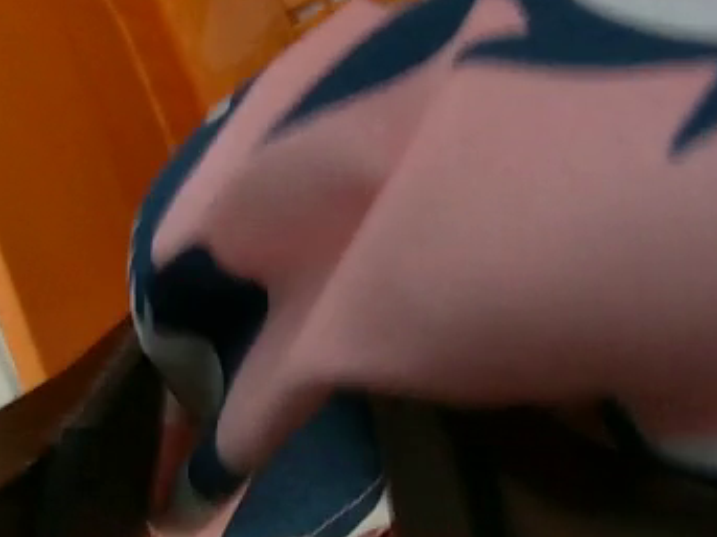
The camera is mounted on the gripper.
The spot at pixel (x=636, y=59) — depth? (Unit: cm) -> around 8.5 centimeters
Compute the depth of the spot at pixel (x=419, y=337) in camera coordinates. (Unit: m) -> around 0.094 meters
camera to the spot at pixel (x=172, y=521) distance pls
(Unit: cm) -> around 12.8 centimeters
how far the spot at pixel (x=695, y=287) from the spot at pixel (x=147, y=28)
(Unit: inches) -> around 10.2 inches
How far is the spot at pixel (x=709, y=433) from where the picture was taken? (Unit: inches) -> around 3.4 inches
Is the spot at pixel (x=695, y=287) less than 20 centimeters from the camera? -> yes
